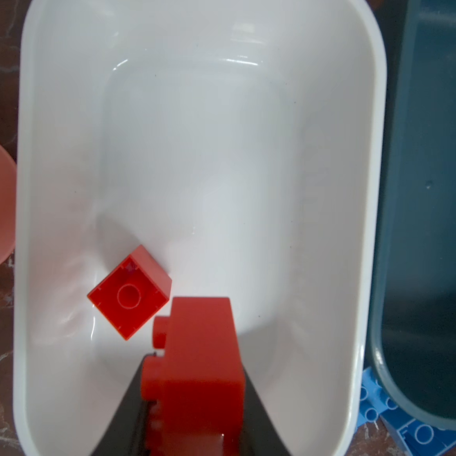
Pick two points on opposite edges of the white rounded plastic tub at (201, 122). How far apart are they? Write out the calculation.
Physical span ≈ 16.1 cm
Edges: (17, 218), (374, 223)
Span in pixels = √((374 - 17)² + (223 - 218)²) = 357 px
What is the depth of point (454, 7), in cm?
17.5
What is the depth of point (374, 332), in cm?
12.5
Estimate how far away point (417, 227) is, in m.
0.188
